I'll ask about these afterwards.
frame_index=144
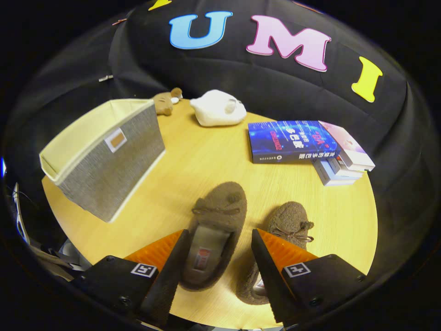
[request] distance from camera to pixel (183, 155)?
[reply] The depth is 41.4 centimeters.
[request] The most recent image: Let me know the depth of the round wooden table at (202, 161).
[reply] Looks like 39.8 centimeters.
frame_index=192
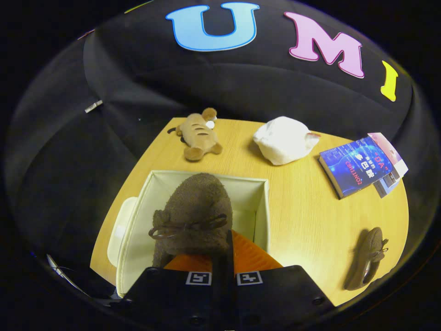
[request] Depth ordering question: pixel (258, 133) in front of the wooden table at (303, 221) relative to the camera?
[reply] No
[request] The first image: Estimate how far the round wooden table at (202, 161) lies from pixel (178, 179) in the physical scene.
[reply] Just about 8.7 centimeters.
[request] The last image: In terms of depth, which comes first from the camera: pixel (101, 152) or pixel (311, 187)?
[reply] Going with pixel (311, 187).
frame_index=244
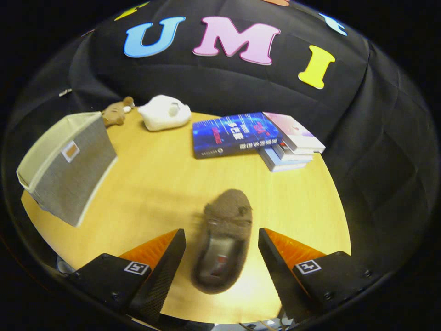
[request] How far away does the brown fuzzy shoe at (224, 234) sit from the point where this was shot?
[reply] Close to 21.2 centimeters.
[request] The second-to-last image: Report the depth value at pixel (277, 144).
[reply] Somewhere near 36.1 centimeters.
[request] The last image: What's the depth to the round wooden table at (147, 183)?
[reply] 34.2 centimeters or so.
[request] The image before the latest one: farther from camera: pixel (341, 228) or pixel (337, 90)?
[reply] It would be pixel (337, 90).
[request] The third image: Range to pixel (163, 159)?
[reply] About 41.4 centimeters.
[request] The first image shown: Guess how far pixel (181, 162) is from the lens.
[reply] Looks like 39.2 centimeters.
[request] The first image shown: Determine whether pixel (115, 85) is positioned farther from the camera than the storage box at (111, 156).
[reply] Yes
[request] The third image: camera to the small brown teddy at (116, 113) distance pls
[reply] It's 50.4 centimeters away.
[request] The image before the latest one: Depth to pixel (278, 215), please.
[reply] 33.1 centimeters from the camera.
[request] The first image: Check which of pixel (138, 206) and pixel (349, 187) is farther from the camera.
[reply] Pixel (349, 187) is the farther one.
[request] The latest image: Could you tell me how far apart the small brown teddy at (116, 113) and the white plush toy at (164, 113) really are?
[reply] Straight line: 27.8 centimeters.
